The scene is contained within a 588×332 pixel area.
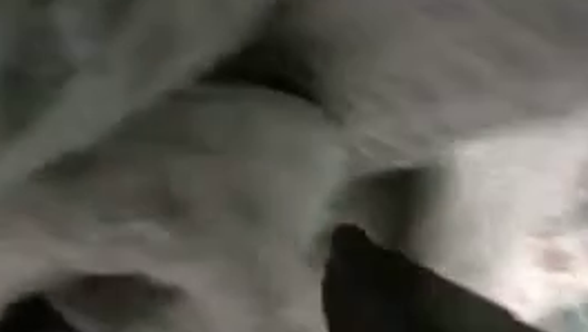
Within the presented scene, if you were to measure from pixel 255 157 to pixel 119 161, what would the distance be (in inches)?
0.70

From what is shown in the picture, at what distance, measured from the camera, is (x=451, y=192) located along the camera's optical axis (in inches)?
4.51

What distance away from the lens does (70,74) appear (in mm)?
68

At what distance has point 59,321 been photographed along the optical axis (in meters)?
0.07

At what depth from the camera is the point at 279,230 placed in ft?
0.30

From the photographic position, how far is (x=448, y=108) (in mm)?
100

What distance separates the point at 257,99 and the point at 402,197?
0.118ft

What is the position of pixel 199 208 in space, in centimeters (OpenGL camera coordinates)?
(-1.1, -0.5, -8.5)

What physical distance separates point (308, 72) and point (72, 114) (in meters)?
0.03

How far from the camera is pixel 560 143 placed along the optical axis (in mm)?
117

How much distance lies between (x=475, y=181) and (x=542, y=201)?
0.047 ft

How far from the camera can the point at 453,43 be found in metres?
0.09

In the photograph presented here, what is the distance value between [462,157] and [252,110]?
3.7 centimetres

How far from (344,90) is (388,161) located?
0.01 m

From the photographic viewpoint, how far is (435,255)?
4.63 inches

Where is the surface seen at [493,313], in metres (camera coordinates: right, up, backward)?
(0.020, -0.015, -0.083)

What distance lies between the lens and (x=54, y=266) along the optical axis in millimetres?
76

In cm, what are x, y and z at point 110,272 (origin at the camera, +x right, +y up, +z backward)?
(-2.2, -1.3, -8.4)
